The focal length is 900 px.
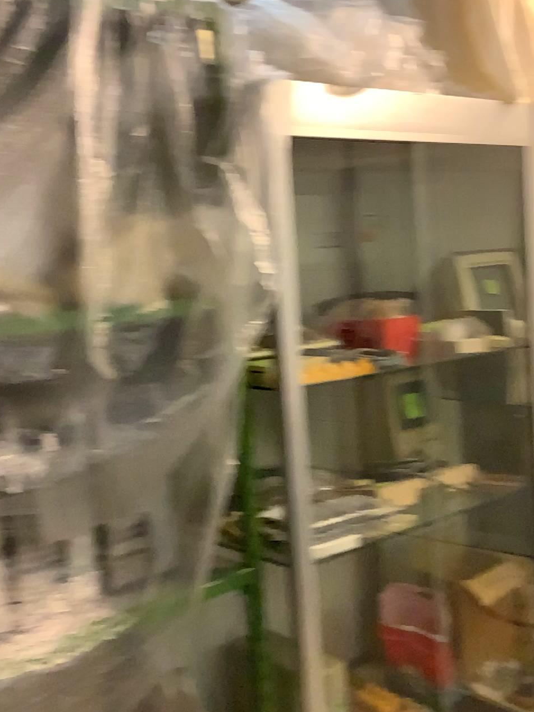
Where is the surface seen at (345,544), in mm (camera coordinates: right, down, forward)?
(184, 438, 2107)

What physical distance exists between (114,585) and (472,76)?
170cm

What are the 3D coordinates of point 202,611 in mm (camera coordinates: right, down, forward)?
(-163, 647, 2305)

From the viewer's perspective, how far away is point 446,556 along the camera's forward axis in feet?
11.0

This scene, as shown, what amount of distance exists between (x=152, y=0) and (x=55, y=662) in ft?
4.49

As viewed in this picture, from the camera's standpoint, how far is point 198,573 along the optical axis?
2.05 m

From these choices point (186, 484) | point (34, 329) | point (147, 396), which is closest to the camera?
point (34, 329)

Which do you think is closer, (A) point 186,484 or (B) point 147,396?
(B) point 147,396

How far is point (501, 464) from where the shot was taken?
364 centimetres

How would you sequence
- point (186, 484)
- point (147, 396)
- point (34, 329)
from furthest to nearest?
point (186, 484) → point (147, 396) → point (34, 329)

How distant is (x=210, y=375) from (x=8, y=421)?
0.43 meters

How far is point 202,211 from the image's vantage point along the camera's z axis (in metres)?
2.03

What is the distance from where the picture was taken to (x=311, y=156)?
115 inches

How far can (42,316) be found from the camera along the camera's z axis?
5.73 feet

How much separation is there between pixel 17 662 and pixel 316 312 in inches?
58.9

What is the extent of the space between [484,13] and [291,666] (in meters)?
2.02

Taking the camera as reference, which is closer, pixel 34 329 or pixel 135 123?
pixel 34 329

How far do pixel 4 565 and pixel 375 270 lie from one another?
1.98 m

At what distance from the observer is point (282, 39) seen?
6.85 feet

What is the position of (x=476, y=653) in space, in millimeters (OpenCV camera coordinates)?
(673, 954, 2907)

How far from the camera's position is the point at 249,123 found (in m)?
1.96

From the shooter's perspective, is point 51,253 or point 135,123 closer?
point 51,253

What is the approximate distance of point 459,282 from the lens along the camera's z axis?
289 centimetres
